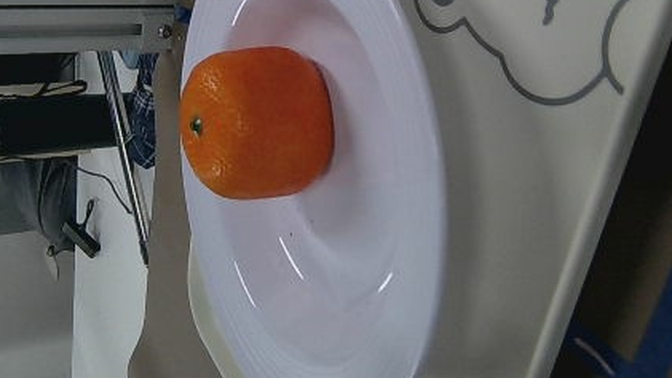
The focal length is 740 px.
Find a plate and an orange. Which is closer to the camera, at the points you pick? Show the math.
Plate: pixel (324, 276), depth ≈ 35.0 cm
Orange: pixel (256, 112), depth ≈ 30.8 cm
Comparison: 30.8 < 35.0
Closer to the camera: orange
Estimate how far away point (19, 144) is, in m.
0.91
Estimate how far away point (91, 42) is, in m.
0.48
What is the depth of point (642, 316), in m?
0.20
